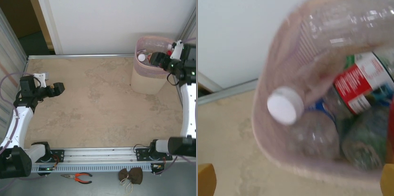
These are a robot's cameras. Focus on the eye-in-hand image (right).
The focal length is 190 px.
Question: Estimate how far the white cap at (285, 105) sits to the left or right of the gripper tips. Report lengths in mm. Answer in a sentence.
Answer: For the fingers to line up with the white cap at (285, 105), the hand should shift 14 millimeters to the left.

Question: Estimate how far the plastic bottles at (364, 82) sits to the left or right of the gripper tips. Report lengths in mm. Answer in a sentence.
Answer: For the fingers to line up with the plastic bottles at (364, 82), the hand should shift 82 millimeters to the right.

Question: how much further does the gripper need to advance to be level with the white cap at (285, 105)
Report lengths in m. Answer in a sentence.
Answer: Looking down the gripper's axis, the fingertips are behind the white cap at (285, 105) by 0.112 meters.

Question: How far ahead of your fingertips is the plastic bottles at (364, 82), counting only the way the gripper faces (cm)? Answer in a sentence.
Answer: The remaining forward travel before the fingers are even with the plastic bottles at (364, 82) is 15.4 centimeters.

